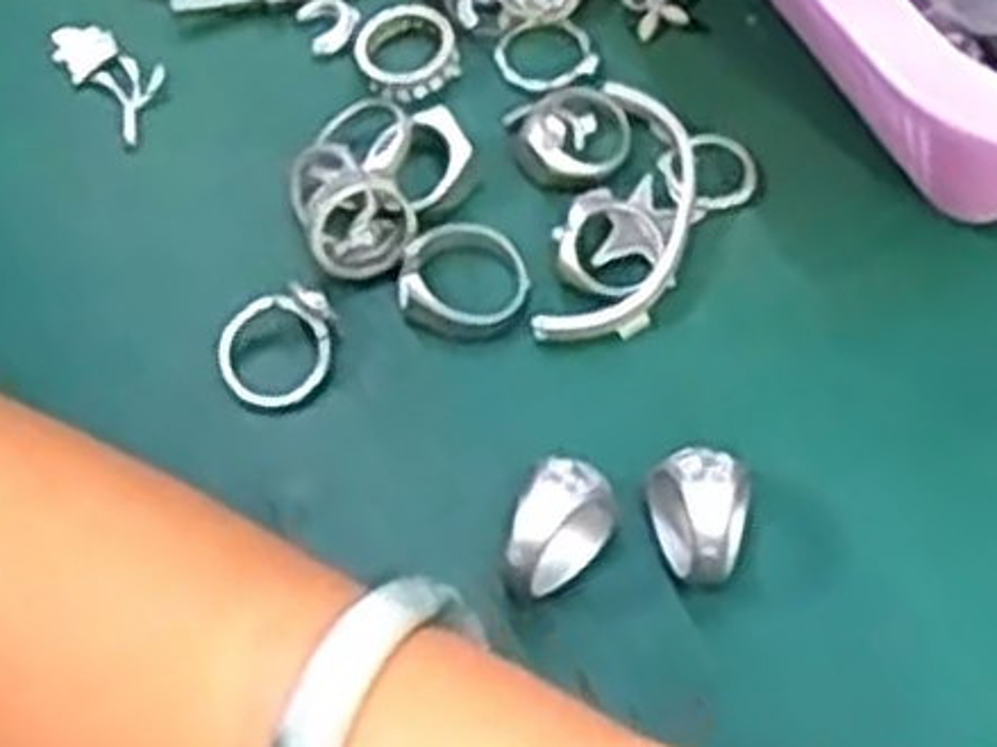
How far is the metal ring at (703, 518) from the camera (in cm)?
31.8
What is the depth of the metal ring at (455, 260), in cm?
35.4
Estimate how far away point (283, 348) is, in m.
0.343
